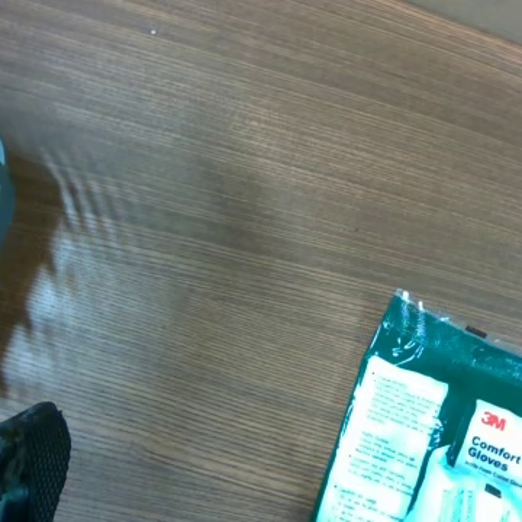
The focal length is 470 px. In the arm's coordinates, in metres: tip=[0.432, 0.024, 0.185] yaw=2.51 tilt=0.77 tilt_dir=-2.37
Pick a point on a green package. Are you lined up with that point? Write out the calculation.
Green package: at (437, 371)
Going straight down, the gripper lands at: (257, 414)
Error right in the image ≈ 0.111 m
Error up in the image ≈ 0.026 m
Image right, in the arm's axes = (cos(yaw), sin(yaw)) = (cos(2.51), sin(2.51)) = (-0.807, 0.590)
Image up, in the arm's axes = (-sin(yaw), cos(yaw)) = (-0.590, -0.807)
Move = error right · image right + error up · image up = 0.111 · (-0.807, 0.590) + 0.026 · (-0.590, -0.807) = (-0.105, 0.045) m
New position = tip + move = (0.432, 0.024) + (-0.105, 0.045) = (0.327, 0.069) m
Length of the move = √((-0.105)² + 0.045²) = 0.114 m
Lined up (within 0.02 m)? 0.114 ≥ 0.02, so no
